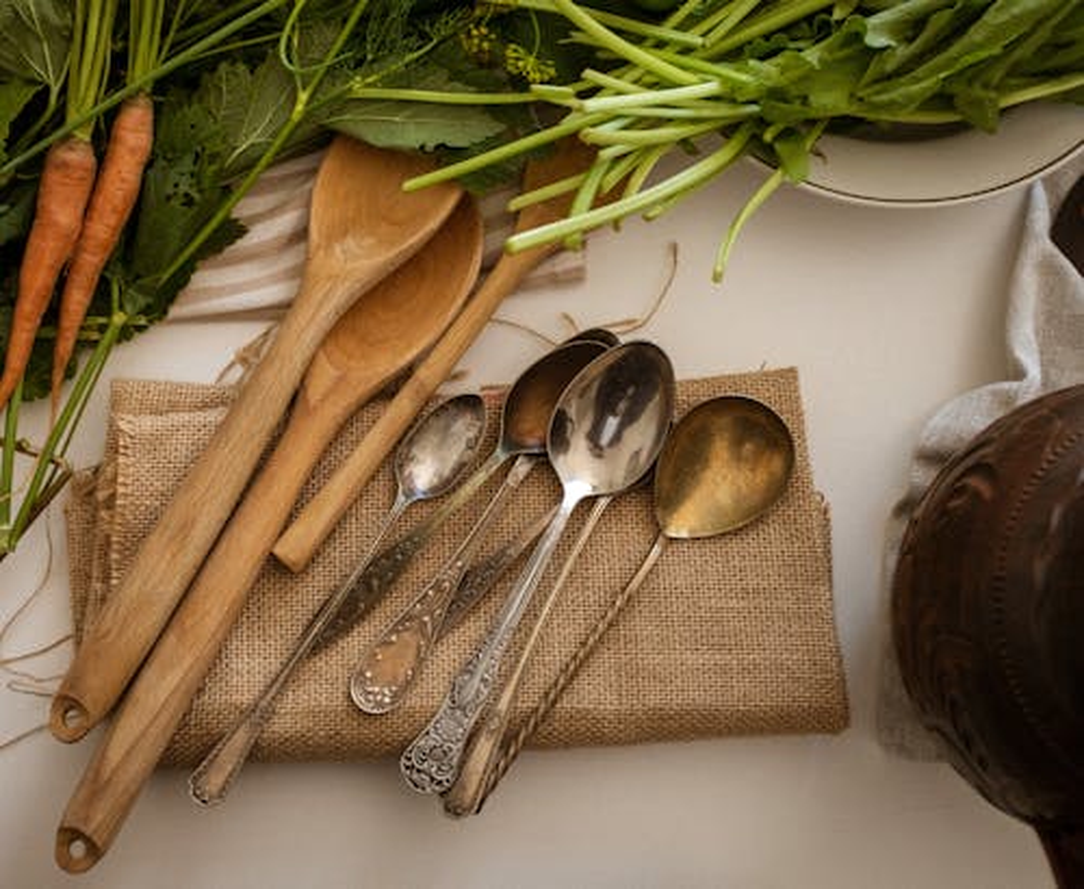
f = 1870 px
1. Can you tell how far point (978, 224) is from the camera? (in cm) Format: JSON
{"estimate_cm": 90.1}
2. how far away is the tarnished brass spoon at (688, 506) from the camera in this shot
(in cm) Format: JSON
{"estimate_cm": 84.0}
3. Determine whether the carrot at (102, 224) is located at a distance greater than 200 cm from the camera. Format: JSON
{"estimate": false}
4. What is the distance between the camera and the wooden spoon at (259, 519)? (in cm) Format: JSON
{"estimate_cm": 81.3}
